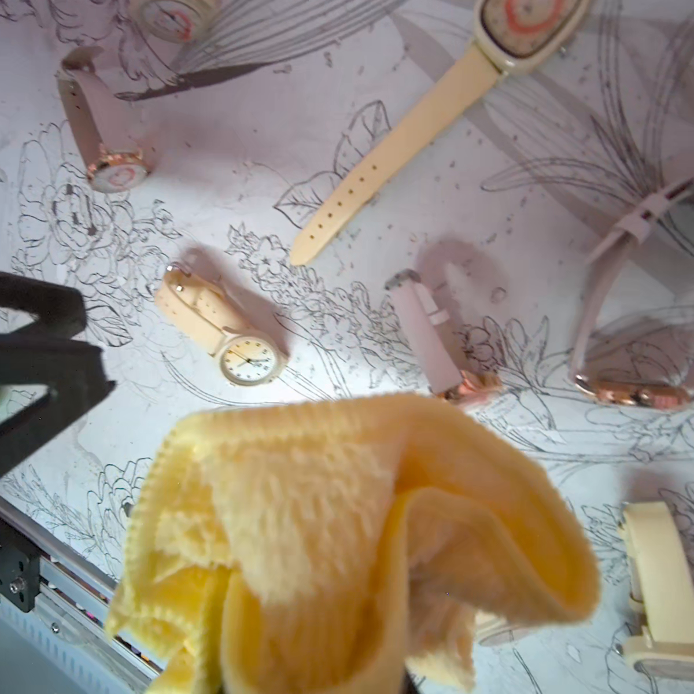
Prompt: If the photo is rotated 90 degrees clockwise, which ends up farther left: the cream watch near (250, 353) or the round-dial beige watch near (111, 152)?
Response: the cream watch

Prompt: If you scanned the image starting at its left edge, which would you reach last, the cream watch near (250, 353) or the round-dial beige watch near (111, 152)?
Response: the cream watch

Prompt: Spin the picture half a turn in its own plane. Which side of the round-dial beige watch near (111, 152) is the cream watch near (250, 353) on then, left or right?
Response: left

